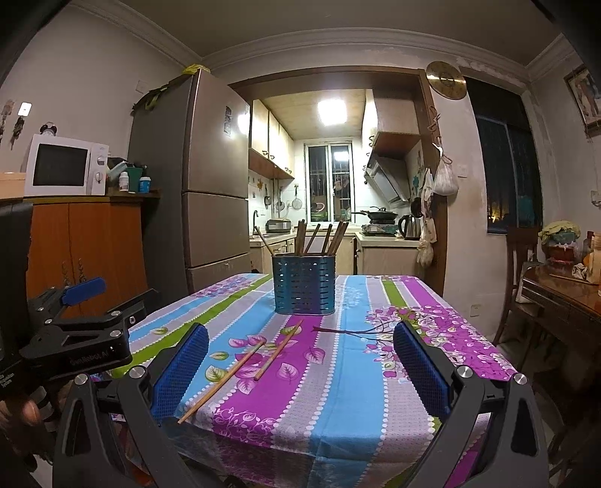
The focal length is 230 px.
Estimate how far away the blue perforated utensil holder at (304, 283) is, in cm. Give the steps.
Real size: about 14.1 cm
Opposite edges: (274, 283), (334, 285)
Size in pixels = sqrt((334 - 274)^2 + (285 - 283)^2) = 60 px
Distance = focal length * real size / size in pixels = 230 * 14.1 / 60 = 54.0 cm
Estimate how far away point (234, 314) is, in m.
0.53
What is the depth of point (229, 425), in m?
0.20
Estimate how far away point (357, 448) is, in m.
0.17
